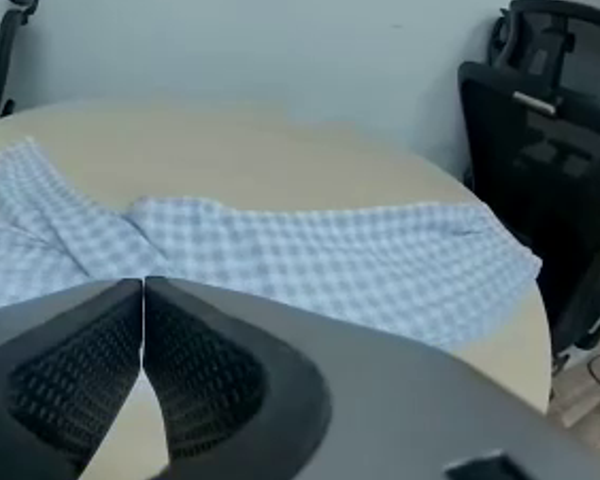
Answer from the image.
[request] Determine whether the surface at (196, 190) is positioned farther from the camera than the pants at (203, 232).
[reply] yep
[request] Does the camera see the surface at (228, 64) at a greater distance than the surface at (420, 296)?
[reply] yep
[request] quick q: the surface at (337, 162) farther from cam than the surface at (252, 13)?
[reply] nope
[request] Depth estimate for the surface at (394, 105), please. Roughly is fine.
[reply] 1401 mm
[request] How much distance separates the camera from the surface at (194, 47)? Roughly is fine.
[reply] 951 mm
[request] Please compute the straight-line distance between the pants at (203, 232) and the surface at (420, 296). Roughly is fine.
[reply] 241 mm
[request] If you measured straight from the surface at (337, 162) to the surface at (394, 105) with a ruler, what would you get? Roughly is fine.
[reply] 957 mm
